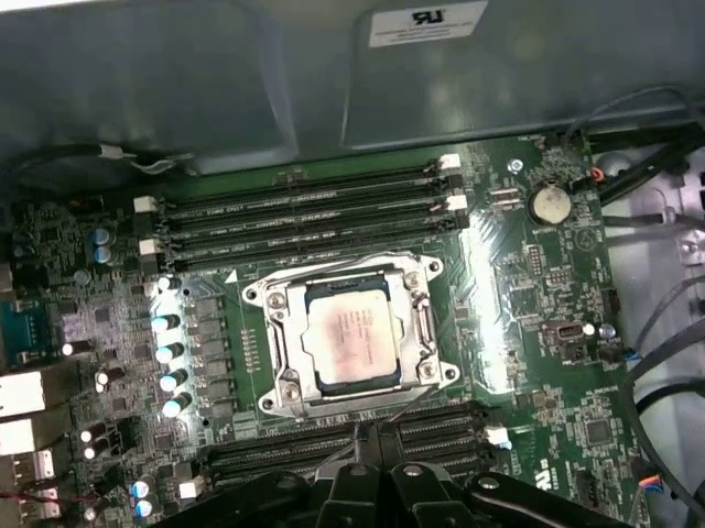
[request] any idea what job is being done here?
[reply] It looks like computer assembly or servicing, with a gripper positioned over the open hardware.
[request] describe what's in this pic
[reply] A black gripper reaches in from the bottom over a green motherboard with an exposed processor, memory slots and a coin battery, inside an open metal case with dark cables on the right.
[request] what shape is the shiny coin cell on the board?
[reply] It's round and flat, like a disc.
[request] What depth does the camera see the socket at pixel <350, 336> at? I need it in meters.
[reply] 0.215 m
